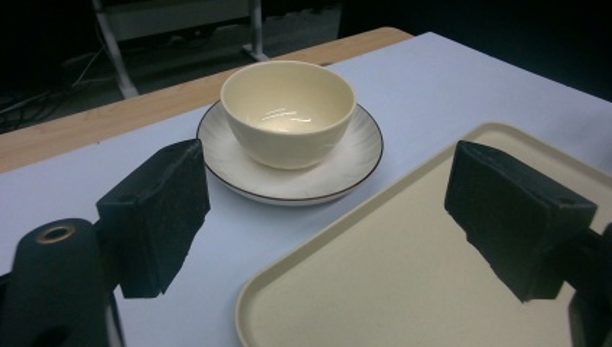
### Any tray in view?
Yes

### What's the camera depth reading for the bowl? Reply in plain English.
Seen from the camera, the bowl lies at a depth of 34.8 cm.

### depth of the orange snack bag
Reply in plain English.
I don't see any orange snack bag in this image.

### What's the range from the camera to pixel <119, 90>? Reply in plain English.
Seen from the camera, pixel <119, 90> lies at a depth of 157.3 cm.

